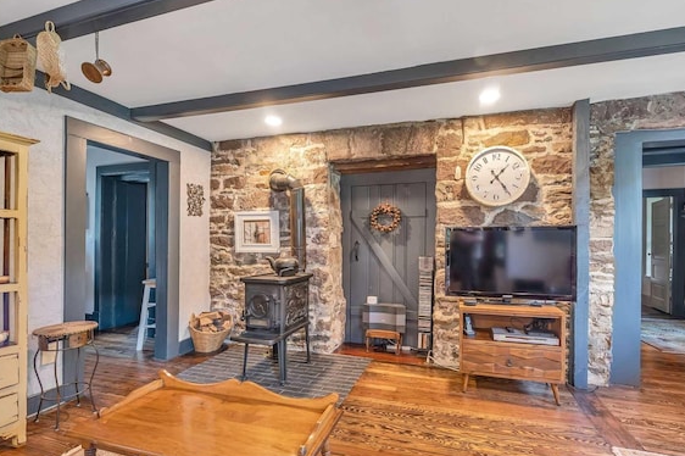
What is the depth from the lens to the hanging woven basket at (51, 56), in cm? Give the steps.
Opposite edges: (52, 21), (66, 90)
Real size across the view ~ 35.0 cm
Size in pixels = sqrt((66 - 52)**2 + (90 - 21)**2) = 70 px
Focal length ~ 330 px
Depth = focal length * real size / size in pixels = 330 * 35.0 / 70 = 165.0 cm
